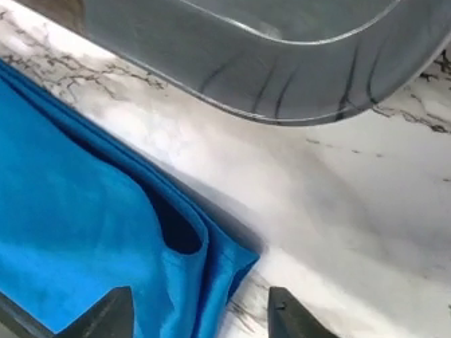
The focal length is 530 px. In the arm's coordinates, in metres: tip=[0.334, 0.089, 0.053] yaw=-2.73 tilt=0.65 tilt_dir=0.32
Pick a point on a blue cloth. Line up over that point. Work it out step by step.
Blue cloth: at (43, 205)
Where the gripper would land: (273, 220)
Gap right in the picture ≈ -0.135 m
Gap up in the picture ≈ -0.070 m (measured parallel to the ground, though from here the point appears above the landing spot)
Picture right, in the arm's axes = (cos(yaw), sin(yaw)) = (cos(-2.73), sin(-2.73)) = (-0.916, -0.400)
Picture up, in the arm's axes = (-sin(yaw), cos(yaw)) = (0.400, -0.916)
Move = gap right · picture right + gap up · picture up = -0.135 · (-0.916, -0.400) + (-0.070) · (0.400, -0.916) = (0.096, 0.118) m
Goal = tip + move = (0.334, 0.089) + (0.096, 0.118) = (0.430, 0.207) m
Distance to move = √(0.096² + 0.118²) = 0.152 m
Lined up already (within 0.02 m)? 0.152 ≥ 0.02, so no
